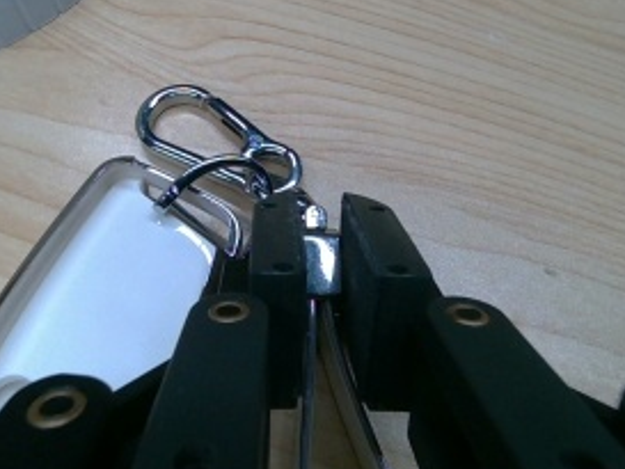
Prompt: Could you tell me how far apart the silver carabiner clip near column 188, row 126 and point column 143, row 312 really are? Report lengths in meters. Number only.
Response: 0.056

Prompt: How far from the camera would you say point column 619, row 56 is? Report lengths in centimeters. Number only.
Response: 15.3

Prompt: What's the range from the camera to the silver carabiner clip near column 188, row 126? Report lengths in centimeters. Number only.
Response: 12.7

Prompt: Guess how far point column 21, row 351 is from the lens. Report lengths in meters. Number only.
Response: 0.100

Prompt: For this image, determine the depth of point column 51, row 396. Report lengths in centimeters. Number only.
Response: 5.9

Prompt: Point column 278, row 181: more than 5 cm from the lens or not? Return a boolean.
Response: true

